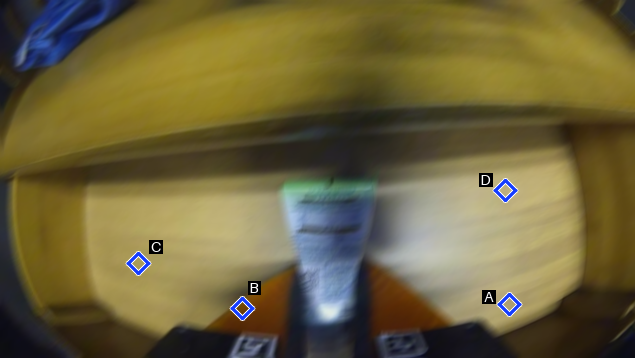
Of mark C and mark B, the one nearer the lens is mark B.
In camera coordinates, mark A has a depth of fourteen centimetres.
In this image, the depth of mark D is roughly fourteen centimetres.
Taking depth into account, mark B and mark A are nineteen centimetres apart.
